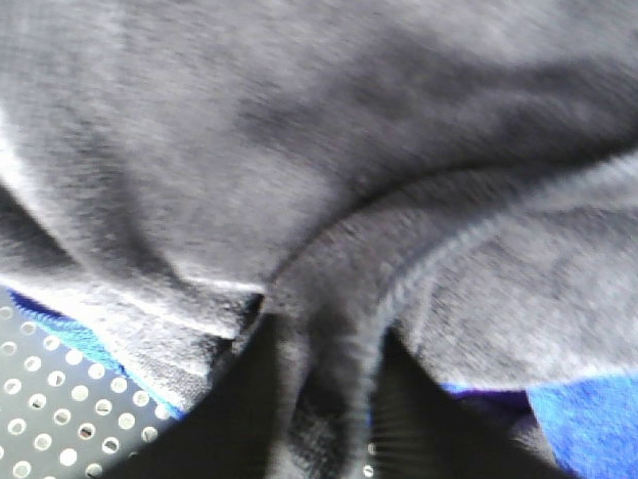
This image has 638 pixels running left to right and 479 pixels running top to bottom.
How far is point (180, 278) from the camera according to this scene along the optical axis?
0.129 meters

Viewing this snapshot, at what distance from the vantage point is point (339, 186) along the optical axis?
0.338 feet

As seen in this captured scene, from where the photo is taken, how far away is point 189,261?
12.4cm

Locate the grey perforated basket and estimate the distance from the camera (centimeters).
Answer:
[45,425], 18.4 centimeters

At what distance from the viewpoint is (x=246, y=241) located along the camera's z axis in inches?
4.64

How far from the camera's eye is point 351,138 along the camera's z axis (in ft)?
0.325

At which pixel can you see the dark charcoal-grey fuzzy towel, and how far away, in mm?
(302, 147), 102 mm

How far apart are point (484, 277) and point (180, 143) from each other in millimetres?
76

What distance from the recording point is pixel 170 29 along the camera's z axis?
0.296 ft

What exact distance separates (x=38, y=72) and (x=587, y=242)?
11.1cm

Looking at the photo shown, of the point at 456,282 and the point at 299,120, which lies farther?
the point at 456,282

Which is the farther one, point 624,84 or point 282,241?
point 282,241

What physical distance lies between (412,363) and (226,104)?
0.060 metres

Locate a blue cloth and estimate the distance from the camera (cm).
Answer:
(592, 425), 14.7 cm

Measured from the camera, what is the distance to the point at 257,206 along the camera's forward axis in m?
0.111

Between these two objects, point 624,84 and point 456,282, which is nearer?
point 624,84

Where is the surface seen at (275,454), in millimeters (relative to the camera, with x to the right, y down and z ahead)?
(-9, 43, 104)

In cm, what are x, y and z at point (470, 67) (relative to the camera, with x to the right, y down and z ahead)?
(2.8, -3.2, 9.3)

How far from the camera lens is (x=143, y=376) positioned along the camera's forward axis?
16.9 cm

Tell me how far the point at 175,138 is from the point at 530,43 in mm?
70
